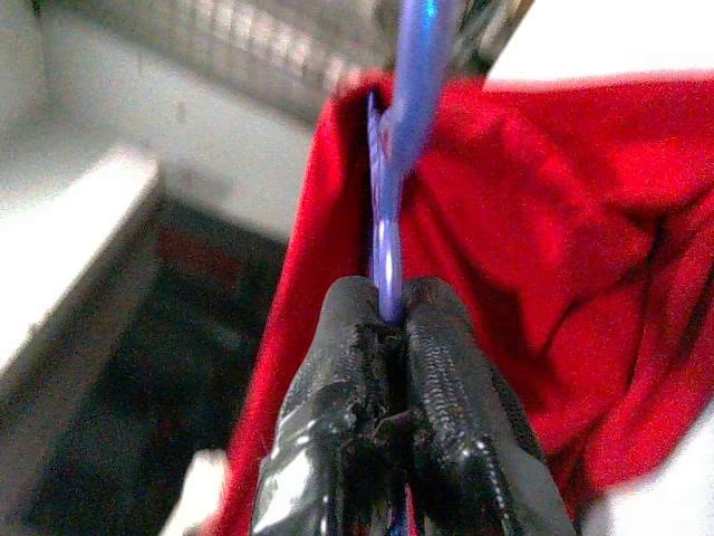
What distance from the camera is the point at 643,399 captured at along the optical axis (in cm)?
17.8

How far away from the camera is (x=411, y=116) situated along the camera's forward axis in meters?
0.075

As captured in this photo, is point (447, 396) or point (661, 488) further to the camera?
point (661, 488)

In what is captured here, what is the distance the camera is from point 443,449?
55 mm

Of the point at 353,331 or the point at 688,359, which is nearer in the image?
the point at 353,331

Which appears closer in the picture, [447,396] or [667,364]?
[447,396]

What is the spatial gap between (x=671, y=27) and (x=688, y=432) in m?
0.242

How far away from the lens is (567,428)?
18.9 centimetres

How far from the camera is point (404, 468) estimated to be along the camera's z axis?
0.204ft

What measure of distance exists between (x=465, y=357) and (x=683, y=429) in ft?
0.509

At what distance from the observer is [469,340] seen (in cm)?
7.0

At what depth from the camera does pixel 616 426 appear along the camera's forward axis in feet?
0.593

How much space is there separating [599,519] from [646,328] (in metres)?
0.085

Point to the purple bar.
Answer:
(392, 240)

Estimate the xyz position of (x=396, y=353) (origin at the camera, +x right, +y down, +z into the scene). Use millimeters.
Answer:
(6, 15, 75)

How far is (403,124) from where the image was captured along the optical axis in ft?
0.252

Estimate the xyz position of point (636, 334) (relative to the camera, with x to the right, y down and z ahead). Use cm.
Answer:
(11.7, 3.1, 18.8)
